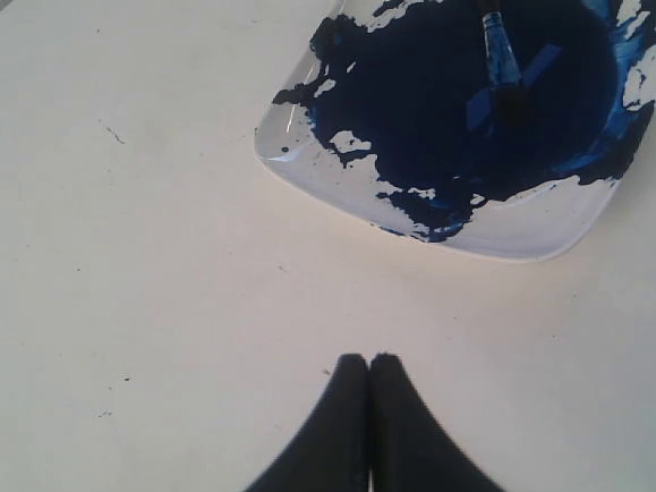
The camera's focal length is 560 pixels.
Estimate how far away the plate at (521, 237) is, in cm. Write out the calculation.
Actual size ~ 24.1 cm
Edge pixels: (255, 129), (645, 129)
Apparent size = 645 - 255 = 390 px
Distance from the camera = focal length * actual size / apparent size = 560 * 24.1 / 390 = 34.6 cm
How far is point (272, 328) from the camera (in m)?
0.343
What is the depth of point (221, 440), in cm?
32.2
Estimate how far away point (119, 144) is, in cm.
43.9
